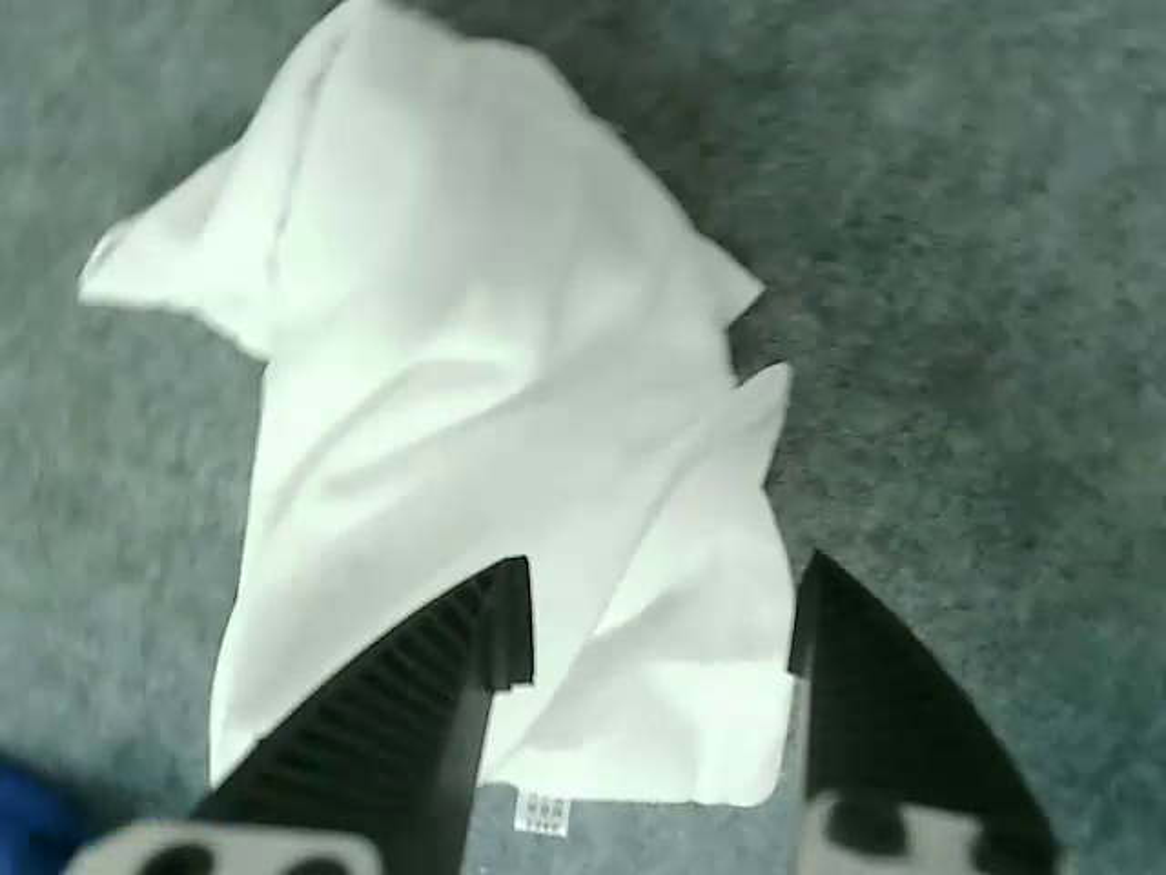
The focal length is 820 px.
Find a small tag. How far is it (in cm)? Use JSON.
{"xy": [543, 815], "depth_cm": 24.4}
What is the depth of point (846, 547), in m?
0.212
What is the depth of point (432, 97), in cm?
18.2
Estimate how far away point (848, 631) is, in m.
0.109
